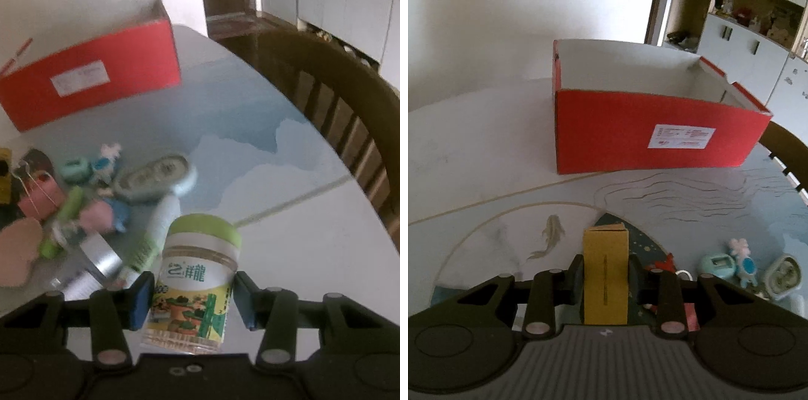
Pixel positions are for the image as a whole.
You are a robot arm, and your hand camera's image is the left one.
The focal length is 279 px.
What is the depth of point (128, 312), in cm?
9.7
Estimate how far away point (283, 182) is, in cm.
25.7
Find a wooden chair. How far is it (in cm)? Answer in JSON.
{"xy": [369, 106], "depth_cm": 32.1}
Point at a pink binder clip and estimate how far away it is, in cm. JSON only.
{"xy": [41, 195], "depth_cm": 26.6}
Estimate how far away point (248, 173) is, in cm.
26.8
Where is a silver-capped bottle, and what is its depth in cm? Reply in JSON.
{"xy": [96, 259], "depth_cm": 19.7}
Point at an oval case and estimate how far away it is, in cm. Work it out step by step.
Pixel: (156, 178)
Endpoints: (111, 187), (195, 170)
Apparent size = √((195 − 111)² + (187 − 170)²) = 86 px
Physical size ≈ 8.4 cm
Depth = focal length × physical size / apparent size = 279 × 8.4 / 86 = 27.3 cm
